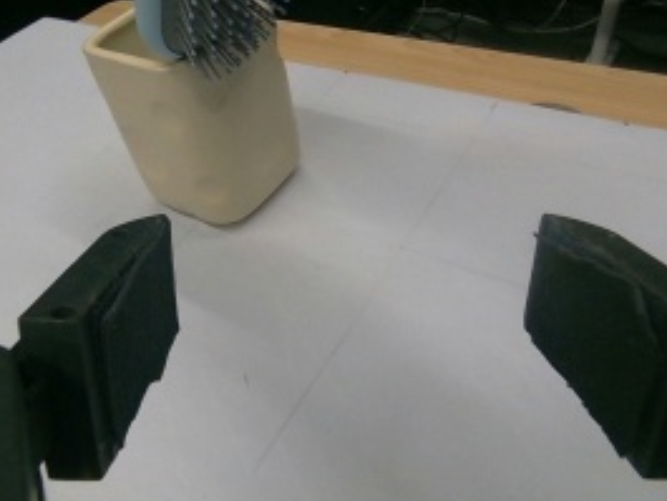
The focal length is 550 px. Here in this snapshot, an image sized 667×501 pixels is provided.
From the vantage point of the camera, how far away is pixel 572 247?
0.089m

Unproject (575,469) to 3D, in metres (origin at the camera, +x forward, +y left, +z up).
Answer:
(0.209, -0.089, -0.081)

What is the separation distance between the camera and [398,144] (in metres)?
0.354

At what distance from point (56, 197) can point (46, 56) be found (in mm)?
243

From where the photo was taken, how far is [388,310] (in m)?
0.267

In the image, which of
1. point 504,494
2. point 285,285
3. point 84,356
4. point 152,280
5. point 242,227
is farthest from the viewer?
point 242,227

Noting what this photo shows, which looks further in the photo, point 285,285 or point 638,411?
point 285,285

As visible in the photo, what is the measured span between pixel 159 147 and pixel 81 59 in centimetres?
30.0

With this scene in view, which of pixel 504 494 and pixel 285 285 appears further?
pixel 285 285

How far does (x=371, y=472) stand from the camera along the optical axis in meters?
0.216

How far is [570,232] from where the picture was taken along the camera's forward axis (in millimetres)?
92

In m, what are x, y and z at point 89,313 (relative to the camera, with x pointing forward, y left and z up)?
(0.069, 0.031, -0.008)

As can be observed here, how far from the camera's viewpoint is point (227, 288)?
28.9 cm

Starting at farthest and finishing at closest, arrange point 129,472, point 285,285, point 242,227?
1. point 242,227
2. point 285,285
3. point 129,472

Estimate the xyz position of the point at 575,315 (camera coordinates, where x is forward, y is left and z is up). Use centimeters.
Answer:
(8.8, -3.8, -1.0)

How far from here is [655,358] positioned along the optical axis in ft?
0.238

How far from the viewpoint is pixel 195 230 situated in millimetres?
323

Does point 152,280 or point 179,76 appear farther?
point 179,76

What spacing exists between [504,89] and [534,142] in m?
0.096

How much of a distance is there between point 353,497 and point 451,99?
0.896ft

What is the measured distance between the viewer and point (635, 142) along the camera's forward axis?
32.8 centimetres

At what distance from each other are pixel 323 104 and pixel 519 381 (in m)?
0.245

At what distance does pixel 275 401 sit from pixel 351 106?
0.229m
